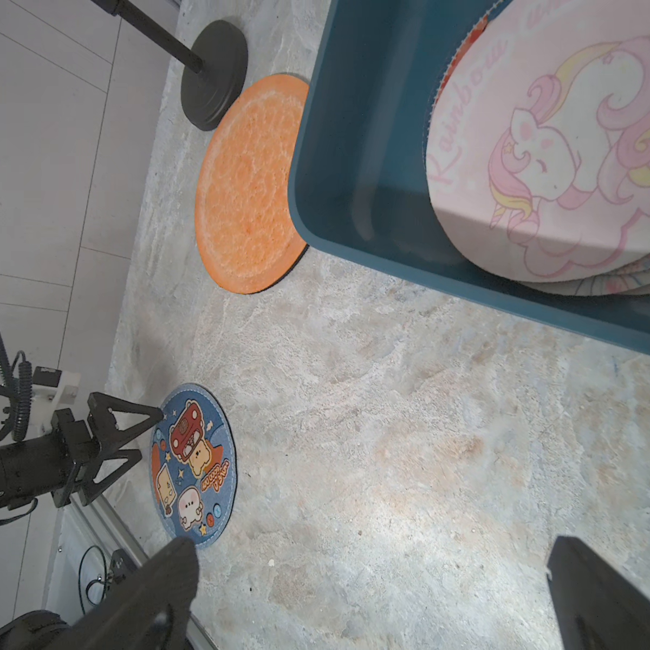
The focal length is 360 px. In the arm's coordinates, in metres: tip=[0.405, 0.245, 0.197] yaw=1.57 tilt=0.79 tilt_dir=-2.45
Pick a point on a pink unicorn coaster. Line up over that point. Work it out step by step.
Pink unicorn coaster: at (606, 109)
Where the gripper would land: (519, 453)
Gap right in the image: about 0.060 m
Gap up in the image: about 0.188 m
Image right, in the arm's axes = (cos(yaw), sin(yaw)) = (cos(1.57), sin(1.57)) = (0.001, 1.000)
Image up, in the arm's axes = (-sin(yaw), cos(yaw)) = (-1.000, 0.001)
Move = gap right * image right + gap up * image up = 0.060 * (0.001, 1.000) + 0.188 * (-1.000, 0.001) = (-0.188, 0.060) m
New position = tip + move = (0.405, 0.245) + (-0.188, 0.060) = (0.217, 0.305) m
Distance to move = sqrt((-0.188)^2 + 0.060^2) = 0.197 m
Lined up already (within 0.02 m)? 0.197 >= 0.02, so no
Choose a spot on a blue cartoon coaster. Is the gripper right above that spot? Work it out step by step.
Blue cartoon coaster: at (194, 452)
Where the gripper would land: (519, 453)
Gap right in the image: about -0.377 m
Gap up in the image: about -0.034 m
Image right, in the arm's axes = (cos(yaw), sin(yaw)) = (cos(1.57), sin(1.57)) = (0.001, 1.000)
Image up, in the arm's axes = (-sin(yaw), cos(yaw)) = (-1.000, 0.001)
Move = gap right * image right + gap up * image up = -0.377 * (0.001, 1.000) + (-0.034) * (-1.000, 0.001) = (0.034, -0.377) m
New position = tip + move = (0.405, 0.245) + (0.034, -0.377) = (0.439, -0.132) m
Distance to move = sqrt(0.034^2 + (-0.377)^2) = 0.379 m
Lined up (within 0.02 m)? 0.379 >= 0.02, so no
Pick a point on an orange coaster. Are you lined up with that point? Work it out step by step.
Orange coaster: at (248, 240)
Where the gripper would land: (519, 453)
Gap right in the image: about -0.274 m
Gap up in the image: about 0.190 m
Image right, in the arm's axes = (cos(yaw), sin(yaw)) = (cos(1.57), sin(1.57)) = (0.001, 1.000)
Image up, in the arm's axes = (-sin(yaw), cos(yaw)) = (-1.000, 0.001)
Move = gap right * image right + gap up * image up = -0.274 * (0.001, 1.000) + 0.190 * (-1.000, 0.001) = (-0.190, -0.274) m
New position = tip + move = (0.405, 0.245) + (-0.190, -0.274) = (0.215, -0.029) m
Distance to move = sqrt((-0.190)^2 + (-0.274)^2) = 0.333 m
Lined up (within 0.02 m)? 0.333 >= 0.02, so no
